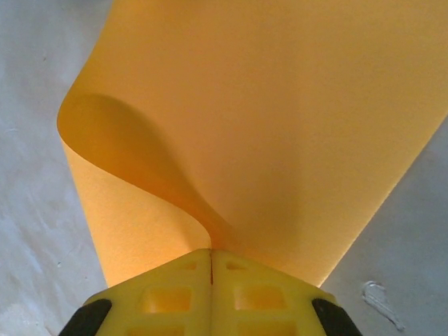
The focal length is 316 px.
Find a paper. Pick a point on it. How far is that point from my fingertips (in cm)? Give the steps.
Where the fingertips would meet: pixel (210, 266), depth ≈ 9.3 cm
Paper: pixel (288, 105), depth ≈ 8.0 cm
Forward = object depth - fingertip depth = 8.0 - 9.3 = -1.3 cm
Right of the fingertips ≈ 2.0 cm
Down from the fingertips ≈ -4.6 cm
Straight-line distance = √(forward² + right² + down²) = √((-1.3)² + 2.0² + (-4.6)²) = 5.2 cm
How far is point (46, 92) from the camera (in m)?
0.127
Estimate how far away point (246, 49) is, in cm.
8.3
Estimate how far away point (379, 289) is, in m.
0.077
